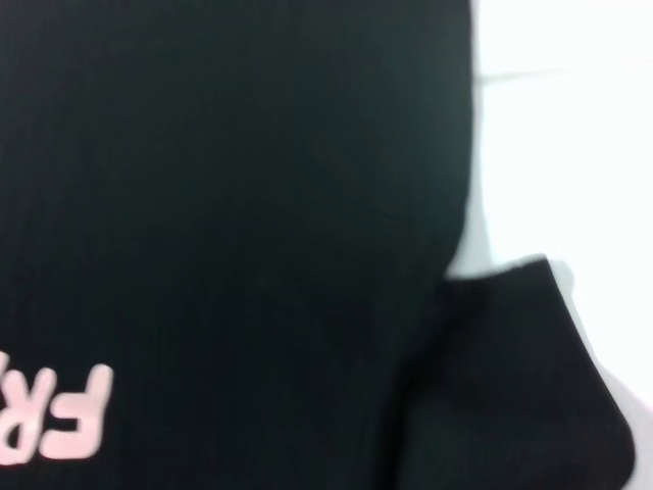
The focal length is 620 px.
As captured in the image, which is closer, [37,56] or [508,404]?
[508,404]

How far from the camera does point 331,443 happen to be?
0.869 feet

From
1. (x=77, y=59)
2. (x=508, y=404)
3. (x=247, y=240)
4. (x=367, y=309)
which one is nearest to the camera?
(x=508, y=404)

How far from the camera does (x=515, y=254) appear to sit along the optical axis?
0.279m

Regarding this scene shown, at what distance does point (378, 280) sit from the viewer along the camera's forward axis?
0.294 m

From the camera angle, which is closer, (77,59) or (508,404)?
(508,404)

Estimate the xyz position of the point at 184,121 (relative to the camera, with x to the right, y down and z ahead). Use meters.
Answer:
(-0.094, -0.079, 0.393)

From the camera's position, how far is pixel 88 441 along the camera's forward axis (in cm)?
30.7

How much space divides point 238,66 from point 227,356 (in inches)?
7.70

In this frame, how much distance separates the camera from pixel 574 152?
29.2 centimetres

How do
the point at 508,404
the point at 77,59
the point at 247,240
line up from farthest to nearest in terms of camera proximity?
the point at 77,59 > the point at 247,240 > the point at 508,404

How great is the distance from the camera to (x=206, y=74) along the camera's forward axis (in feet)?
1.336

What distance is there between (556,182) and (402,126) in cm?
8.7

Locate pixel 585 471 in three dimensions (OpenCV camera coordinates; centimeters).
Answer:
(9.3, 8.3, 22.9)

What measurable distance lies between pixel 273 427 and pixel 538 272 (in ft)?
0.444

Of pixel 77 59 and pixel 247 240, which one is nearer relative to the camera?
pixel 247 240

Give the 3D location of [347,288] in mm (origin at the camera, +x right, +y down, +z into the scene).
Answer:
(7, 20, 298)

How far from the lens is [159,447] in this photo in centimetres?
29.2

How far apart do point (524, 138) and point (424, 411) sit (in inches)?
5.59

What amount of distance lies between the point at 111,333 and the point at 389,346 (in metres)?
0.155

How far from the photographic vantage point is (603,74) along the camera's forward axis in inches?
12.10

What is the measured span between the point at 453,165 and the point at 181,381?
172mm

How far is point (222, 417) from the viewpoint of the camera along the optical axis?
0.288 meters
